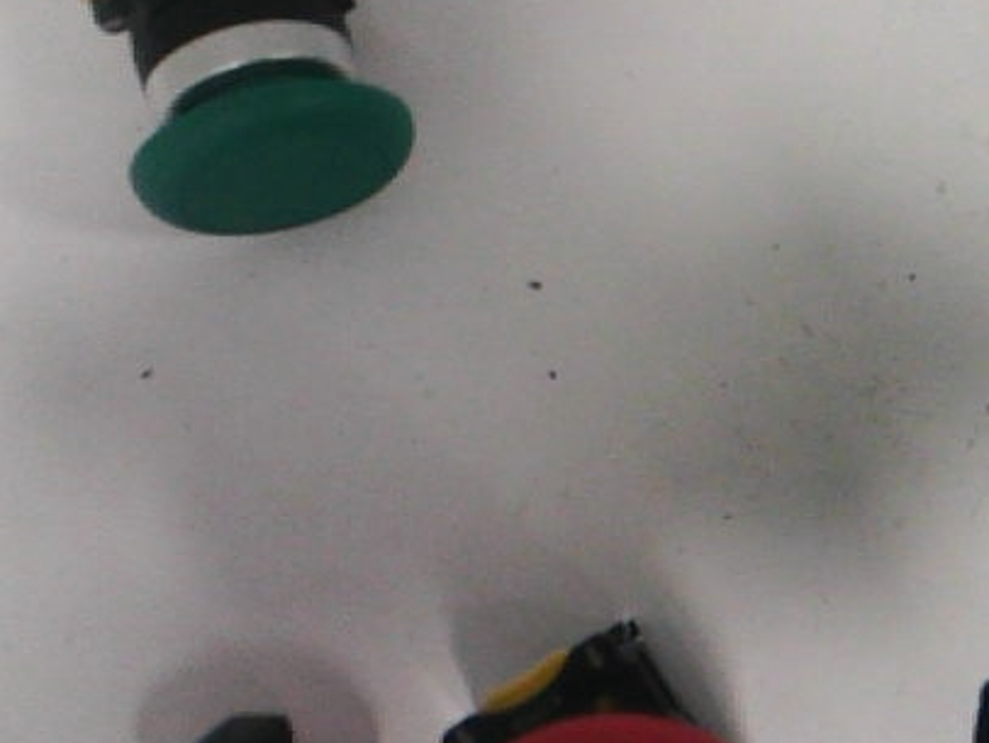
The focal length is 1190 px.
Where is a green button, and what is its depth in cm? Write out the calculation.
Position in the image: (276, 149)
Opposite edges: (132, 184), (407, 115)
Size in the image = sqrt((407 - 132)^2 + (184 - 115)^2) = 284 px
Physical size: about 3.9 cm
Depth = focal length * physical size / size in the image = 1190 * 3.9 / 284 = 16.3 cm
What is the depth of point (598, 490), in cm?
19.1
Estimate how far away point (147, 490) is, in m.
0.19
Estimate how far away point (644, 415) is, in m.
0.19
